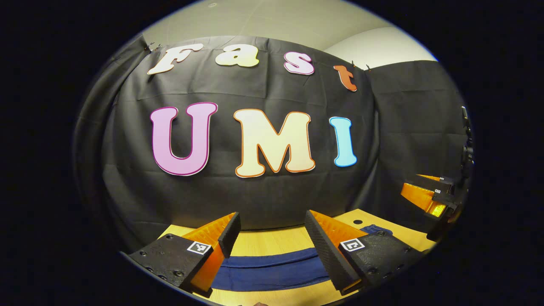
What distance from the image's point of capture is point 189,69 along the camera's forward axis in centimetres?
19.4

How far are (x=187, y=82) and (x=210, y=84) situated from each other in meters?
0.053

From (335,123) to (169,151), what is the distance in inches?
14.26

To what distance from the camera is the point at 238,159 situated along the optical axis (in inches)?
9.18

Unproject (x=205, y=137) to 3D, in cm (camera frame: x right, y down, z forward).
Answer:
(-11.3, -3.4, 21.2)

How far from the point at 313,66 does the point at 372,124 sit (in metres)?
0.287

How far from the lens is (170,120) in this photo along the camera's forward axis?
0.622 feet

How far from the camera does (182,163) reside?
0.205m

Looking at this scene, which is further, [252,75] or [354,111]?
[354,111]

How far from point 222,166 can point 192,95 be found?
16.4 centimetres

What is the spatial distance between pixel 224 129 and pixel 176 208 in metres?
0.206

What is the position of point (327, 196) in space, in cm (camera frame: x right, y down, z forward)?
(14.3, 11.9, 31.1)

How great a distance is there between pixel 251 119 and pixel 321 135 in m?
0.156

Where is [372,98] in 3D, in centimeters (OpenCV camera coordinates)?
(37.5, -23.8, 35.8)

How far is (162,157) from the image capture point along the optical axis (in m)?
0.191

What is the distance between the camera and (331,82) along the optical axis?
0.292m

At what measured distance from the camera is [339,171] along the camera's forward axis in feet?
1.027

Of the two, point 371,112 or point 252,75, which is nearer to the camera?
point 252,75

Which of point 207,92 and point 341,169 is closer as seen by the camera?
point 207,92

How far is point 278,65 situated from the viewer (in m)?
0.249

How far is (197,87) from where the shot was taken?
0.664 feet
